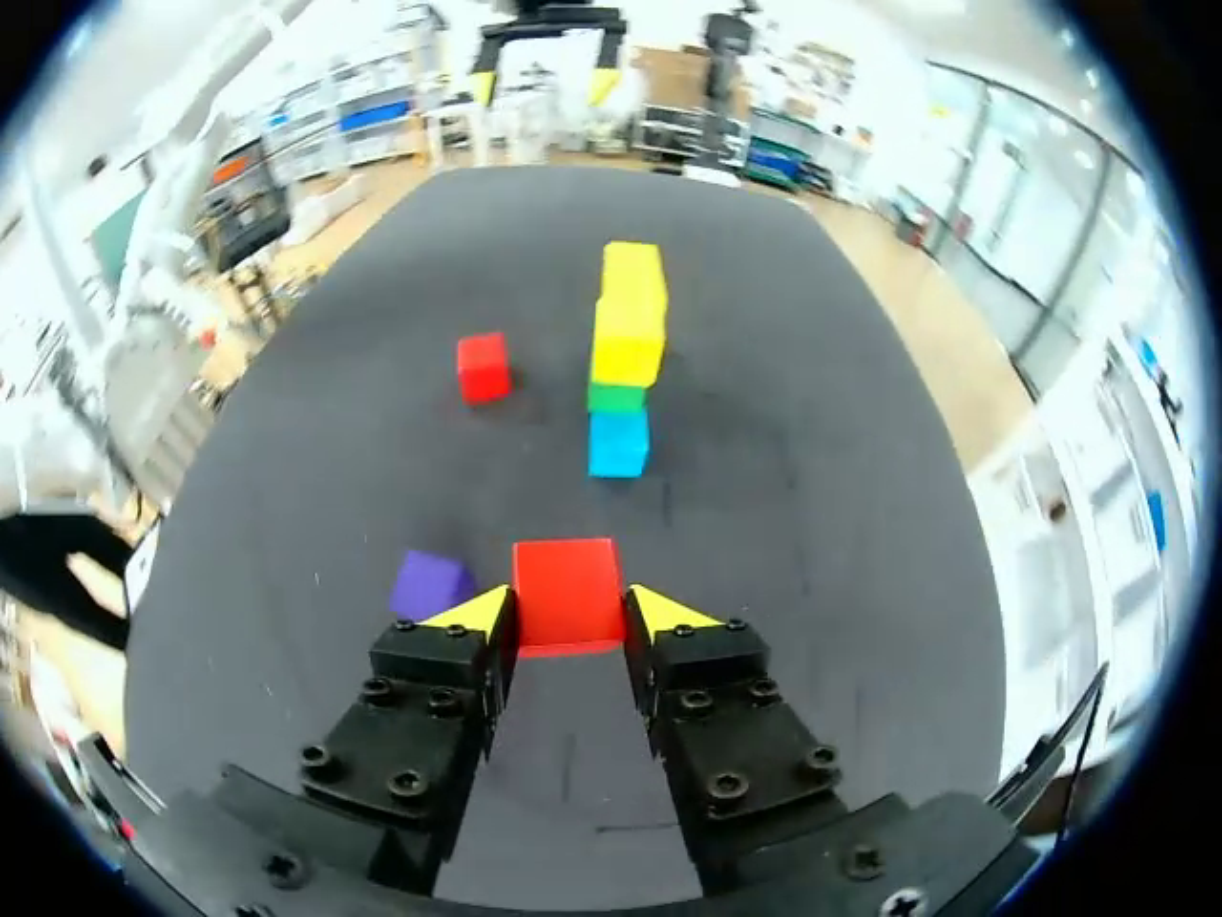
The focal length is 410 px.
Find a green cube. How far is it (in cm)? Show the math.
Position in the image: (608, 400)
Opposite edges: (589, 397), (644, 397)
Span in pixels = 644 - 589 = 55 px
Physical span ≈ 3.0 cm
Distance from the camera = focal length · physical span / span in pixels = 410 · 3.0 / 55 = 22.4 cm
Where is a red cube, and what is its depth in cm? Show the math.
Position in the image: (485, 381)
Opposite edges: (478, 337), (488, 399)
Span in pixels = √((488 - 478)² + (399 - 337)²) = 63 px
Physical span ≈ 4.2 cm
Distance from the camera = focal length · physical span / span in pixels = 410 · 4.2 / 63 = 27.3 cm
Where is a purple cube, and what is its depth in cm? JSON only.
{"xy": [434, 583], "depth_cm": 16.6}
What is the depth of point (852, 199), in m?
3.164
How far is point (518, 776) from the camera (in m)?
0.140
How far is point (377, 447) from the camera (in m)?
0.242
